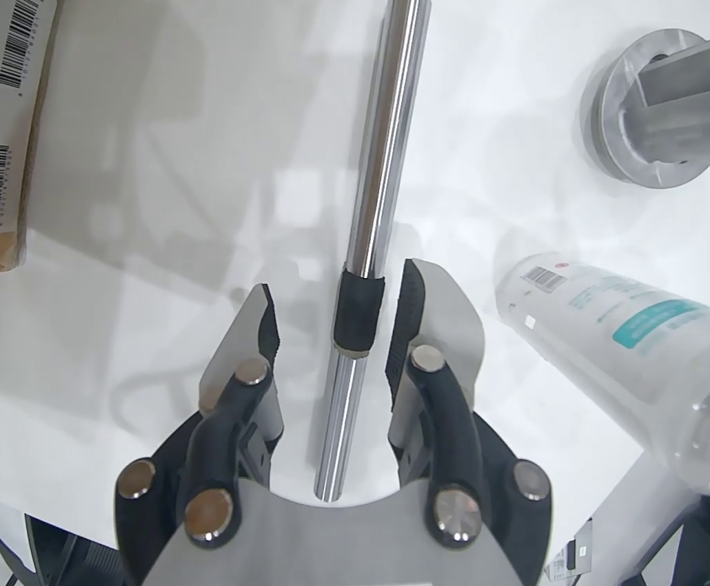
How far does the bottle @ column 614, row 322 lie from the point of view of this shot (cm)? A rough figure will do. 9 centimetres
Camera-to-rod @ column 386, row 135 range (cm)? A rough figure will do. 12 centimetres
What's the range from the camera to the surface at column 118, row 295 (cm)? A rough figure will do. 16 centimetres
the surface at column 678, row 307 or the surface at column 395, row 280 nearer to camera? The surface at column 678, row 307
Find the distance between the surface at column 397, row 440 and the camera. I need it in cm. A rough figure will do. 9 centimetres
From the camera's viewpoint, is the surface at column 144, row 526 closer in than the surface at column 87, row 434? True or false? True
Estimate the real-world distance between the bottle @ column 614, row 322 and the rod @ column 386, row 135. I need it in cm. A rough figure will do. 9 centimetres
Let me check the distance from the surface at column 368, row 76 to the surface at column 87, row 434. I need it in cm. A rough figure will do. 24 centimetres
